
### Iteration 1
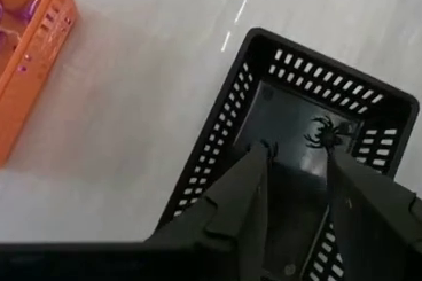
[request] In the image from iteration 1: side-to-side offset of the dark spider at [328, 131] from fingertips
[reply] Right by 0.04 m.

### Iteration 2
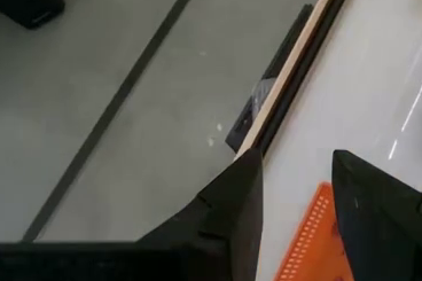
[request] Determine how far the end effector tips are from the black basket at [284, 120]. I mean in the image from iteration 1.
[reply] Around 0.16 m.
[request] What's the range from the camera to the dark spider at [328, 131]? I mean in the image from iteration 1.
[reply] Around 0.27 m.
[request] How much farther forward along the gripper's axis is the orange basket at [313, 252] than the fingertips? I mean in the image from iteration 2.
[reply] Around 0.29 m.
